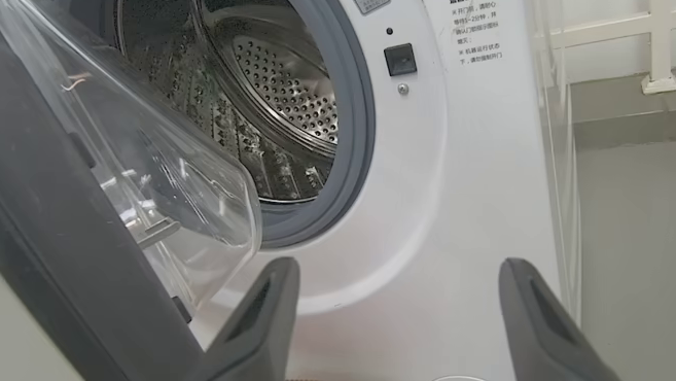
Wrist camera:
How far does the surface at [122, 346] sit from the surface at [486, 82]?
10.3 inches
Could you tell me how far apart the surface at [111, 263] and the surface at [330, 18] really are?
9.6 inches
checking depth order, the surface at [486, 82] or the surface at [6, 221] nearer the camera?
the surface at [6, 221]
